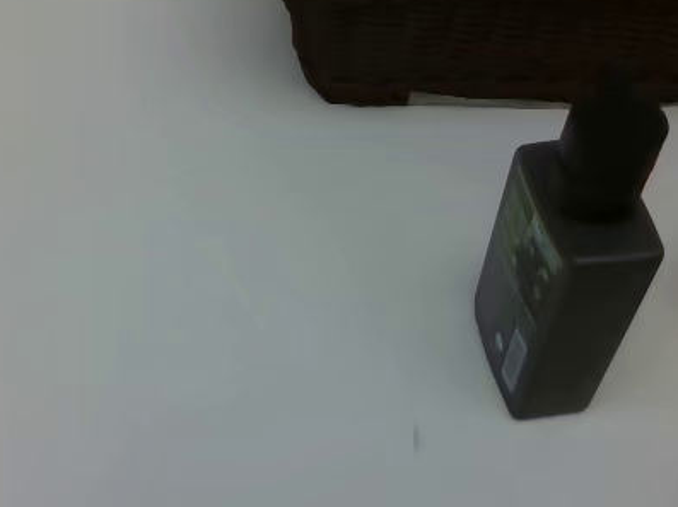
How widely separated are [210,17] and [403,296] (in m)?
0.232

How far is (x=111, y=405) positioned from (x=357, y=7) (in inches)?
8.48

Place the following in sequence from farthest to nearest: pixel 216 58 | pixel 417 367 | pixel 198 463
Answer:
pixel 216 58 > pixel 417 367 > pixel 198 463

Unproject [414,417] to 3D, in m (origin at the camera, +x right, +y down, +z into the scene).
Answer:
(0.032, 0.069, 0.436)

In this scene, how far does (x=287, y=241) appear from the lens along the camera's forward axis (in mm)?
499

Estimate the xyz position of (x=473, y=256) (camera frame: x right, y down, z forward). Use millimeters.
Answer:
(64, 2, 500)

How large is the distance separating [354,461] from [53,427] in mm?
124

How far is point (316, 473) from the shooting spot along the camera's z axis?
415 millimetres

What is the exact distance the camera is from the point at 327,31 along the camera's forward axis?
51.1cm

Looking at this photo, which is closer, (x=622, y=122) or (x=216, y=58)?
(x=622, y=122)

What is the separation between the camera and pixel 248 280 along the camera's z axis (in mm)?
481

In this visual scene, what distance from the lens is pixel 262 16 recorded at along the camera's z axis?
0.618 meters

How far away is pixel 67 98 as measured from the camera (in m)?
0.560

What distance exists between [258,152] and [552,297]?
0.211m

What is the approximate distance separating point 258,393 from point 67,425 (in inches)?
3.17

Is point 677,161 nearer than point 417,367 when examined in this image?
No

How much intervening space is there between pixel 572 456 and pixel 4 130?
0.327m

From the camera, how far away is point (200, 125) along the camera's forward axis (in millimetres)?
551

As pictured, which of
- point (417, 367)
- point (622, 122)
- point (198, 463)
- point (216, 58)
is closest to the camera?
point (622, 122)

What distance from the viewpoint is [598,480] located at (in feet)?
1.386

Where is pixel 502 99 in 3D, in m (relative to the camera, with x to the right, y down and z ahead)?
(0.086, -0.081, 0.560)

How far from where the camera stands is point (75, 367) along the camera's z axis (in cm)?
44.1

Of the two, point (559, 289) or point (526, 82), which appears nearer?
point (559, 289)
